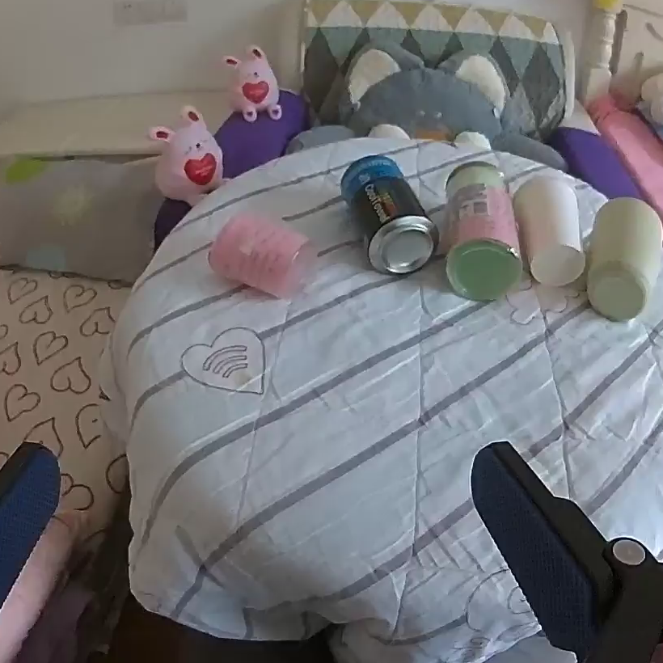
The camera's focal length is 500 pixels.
<question>If you stood behind the lens, would the pale green cup near (626,247) be on your right compared to the pink cup near (253,251)? Format: JSON</question>
<answer>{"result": "yes"}</answer>
<question>Reading this image like a line of Arabic text, which would you reach first, the plain white cup near (545,203) or the pink cup near (253,251)? Format: JSON</question>
<answer>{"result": "the plain white cup"}</answer>
<question>If the image were mistakenly rotated a full 360 degrees, which side of centre would the plain white cup near (545,203) land on, left or right? Format: JSON</question>
<answer>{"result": "right"}</answer>
